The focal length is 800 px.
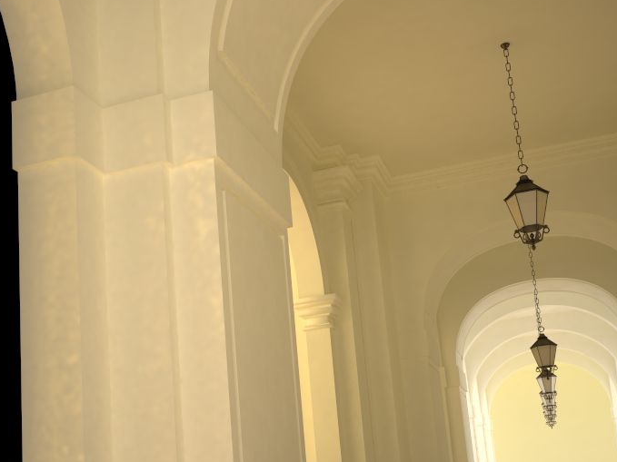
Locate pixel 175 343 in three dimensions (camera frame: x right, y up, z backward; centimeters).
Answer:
(-77, -65, -457)

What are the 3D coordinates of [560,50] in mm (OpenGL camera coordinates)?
(3044, 2151, -10166)

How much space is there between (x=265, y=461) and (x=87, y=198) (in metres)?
1.92

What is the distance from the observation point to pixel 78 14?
5.09m

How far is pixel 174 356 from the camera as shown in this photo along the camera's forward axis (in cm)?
452

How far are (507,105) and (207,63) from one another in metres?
7.21

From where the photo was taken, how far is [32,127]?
479 cm

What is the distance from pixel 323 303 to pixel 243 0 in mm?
6110

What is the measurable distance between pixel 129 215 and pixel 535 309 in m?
20.8

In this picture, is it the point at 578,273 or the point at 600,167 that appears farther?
the point at 578,273

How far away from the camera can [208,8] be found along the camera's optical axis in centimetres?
520

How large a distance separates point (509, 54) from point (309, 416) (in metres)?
5.40

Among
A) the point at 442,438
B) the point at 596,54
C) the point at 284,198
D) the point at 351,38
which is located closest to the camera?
the point at 284,198

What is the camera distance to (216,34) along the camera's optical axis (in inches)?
206

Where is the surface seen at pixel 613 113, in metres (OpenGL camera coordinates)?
(4.39, 1.66, -11.97)

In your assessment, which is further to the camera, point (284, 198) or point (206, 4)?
point (284, 198)

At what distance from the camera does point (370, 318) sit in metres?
12.1

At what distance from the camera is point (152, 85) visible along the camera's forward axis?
504 centimetres

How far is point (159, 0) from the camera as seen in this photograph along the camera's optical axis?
17.5ft

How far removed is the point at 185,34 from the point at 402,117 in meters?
6.62

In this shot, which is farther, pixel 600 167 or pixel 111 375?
pixel 600 167

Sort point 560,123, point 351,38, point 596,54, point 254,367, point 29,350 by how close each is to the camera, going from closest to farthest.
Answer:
1. point 29,350
2. point 254,367
3. point 351,38
4. point 596,54
5. point 560,123

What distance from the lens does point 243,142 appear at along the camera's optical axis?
5.37m
